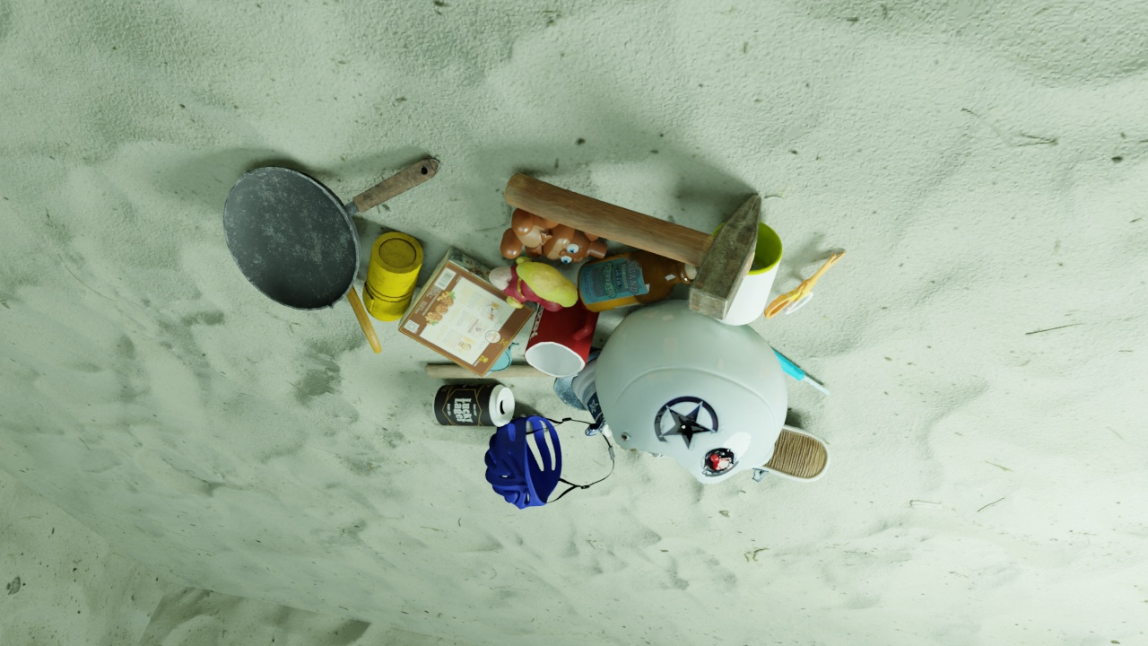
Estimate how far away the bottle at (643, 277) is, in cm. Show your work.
Edges: (577, 288), (695, 268)
Real span across the view ~ 15.1 cm
Span in the image = sqrt((695 - 577)**2 + (288 - 268)**2) = 120 px
Focal length ~ 820 px
Distance from the camera = focal length * real span / span in the image = 820 * 15.1 / 120 = 103.2 cm
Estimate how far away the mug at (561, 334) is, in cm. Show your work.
Edges: (580, 299), (557, 377)
Real span across the view ~ 11.3 cm
Span in the image = sqrt((580 - 557)**2 + (377 - 299)**2) = 81 px
Distance from the camera = focal length * real span / span in the image = 820 * 11.3 / 81 = 114.4 cm
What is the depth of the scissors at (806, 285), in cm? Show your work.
Edges: (764, 315), (845, 251)
Real span across the view ~ 12.6 cm
Span in the image = sqrt((845 - 764)**2 + (315 - 251)**2) = 103 px
Distance from the camera = focal length * real span / span in the image = 820 * 12.6 / 103 = 100.3 cm
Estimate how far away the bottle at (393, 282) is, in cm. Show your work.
Edges: (403, 232), (378, 319)
Real span across the view ~ 13.0 cm
Span in the image = sqrt((403 - 378)**2 + (319 - 232)**2) = 91 px
Distance from the camera = focal length * real span / span in the image = 820 * 13.0 / 91 = 117.1 cm
